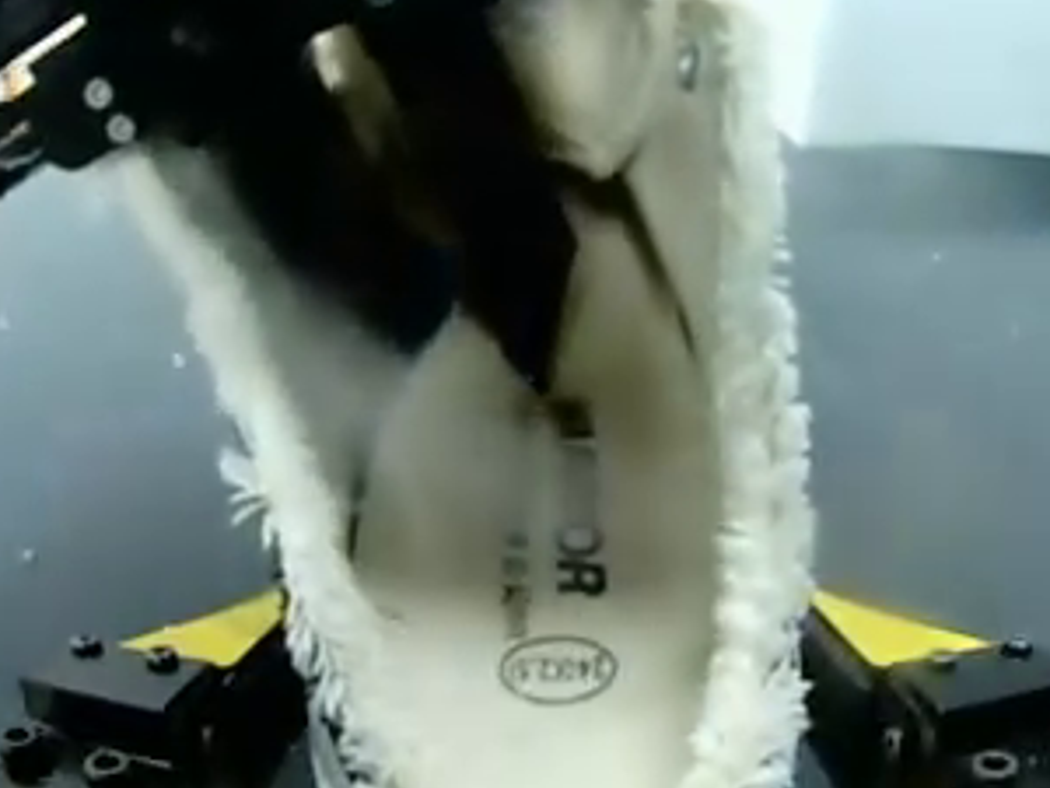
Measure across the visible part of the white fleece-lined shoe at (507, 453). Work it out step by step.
Physical size ~ 7.3 cm
Edge pixels: (270, 536), (793, 355)
Size in pixels = sqrt((793 - 270)**2 + (536 - 355)**2) = 553 px
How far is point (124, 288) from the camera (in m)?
0.214
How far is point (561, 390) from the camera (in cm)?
14.2
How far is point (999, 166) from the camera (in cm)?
33.1
